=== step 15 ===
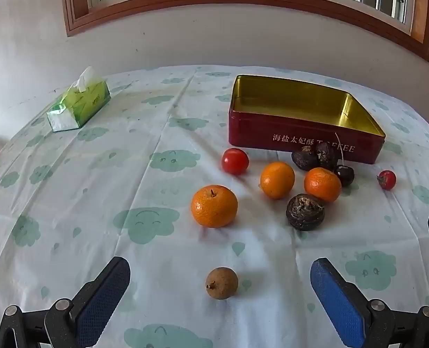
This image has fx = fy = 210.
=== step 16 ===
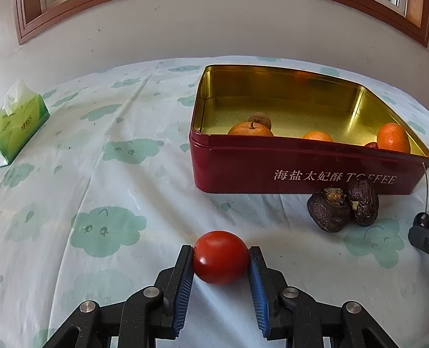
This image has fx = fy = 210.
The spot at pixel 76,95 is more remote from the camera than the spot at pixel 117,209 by twenty-two centimetres.
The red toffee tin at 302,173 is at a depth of fifteen centimetres.
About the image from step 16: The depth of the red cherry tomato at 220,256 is ten centimetres.
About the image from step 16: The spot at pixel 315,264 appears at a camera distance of twelve centimetres.
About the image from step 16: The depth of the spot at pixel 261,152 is fourteen centimetres.
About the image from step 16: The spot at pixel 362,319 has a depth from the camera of five centimetres.
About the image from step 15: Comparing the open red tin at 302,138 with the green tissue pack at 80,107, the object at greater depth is the green tissue pack.
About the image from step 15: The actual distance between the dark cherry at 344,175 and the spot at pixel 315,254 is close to eleven centimetres.
